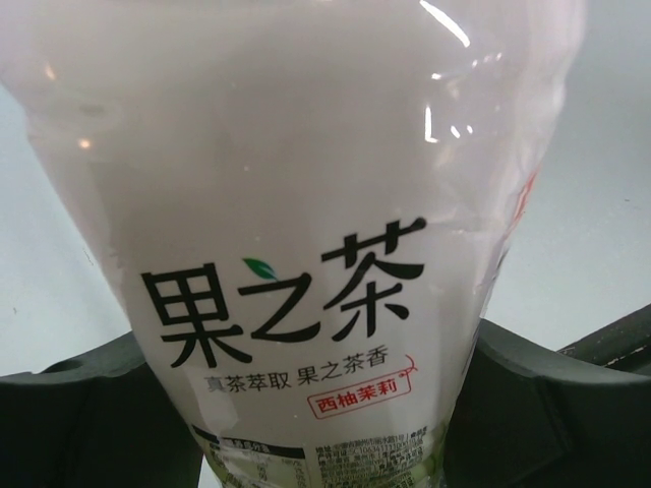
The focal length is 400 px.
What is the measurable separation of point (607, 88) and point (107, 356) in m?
0.341

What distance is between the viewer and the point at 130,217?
0.046 m

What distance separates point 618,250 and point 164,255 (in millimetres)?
326

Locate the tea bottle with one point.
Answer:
[305, 183]

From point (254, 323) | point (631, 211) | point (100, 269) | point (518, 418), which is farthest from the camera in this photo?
point (100, 269)

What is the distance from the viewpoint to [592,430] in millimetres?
54

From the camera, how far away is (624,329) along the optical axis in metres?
0.282

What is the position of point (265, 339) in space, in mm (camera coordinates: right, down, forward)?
(-8, 11, 49)

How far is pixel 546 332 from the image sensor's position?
29.8 centimetres

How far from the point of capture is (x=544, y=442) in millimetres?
64

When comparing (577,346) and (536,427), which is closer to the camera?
(536,427)

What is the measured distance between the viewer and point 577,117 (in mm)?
286

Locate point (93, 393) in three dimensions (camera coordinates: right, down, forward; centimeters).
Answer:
(-3.8, 2.3, 6.3)

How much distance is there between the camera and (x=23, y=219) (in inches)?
18.79

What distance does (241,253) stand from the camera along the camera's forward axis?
0.147 ft

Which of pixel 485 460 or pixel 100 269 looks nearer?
pixel 485 460

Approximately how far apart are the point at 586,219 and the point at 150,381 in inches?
12.10

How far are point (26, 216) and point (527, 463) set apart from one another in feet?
1.884
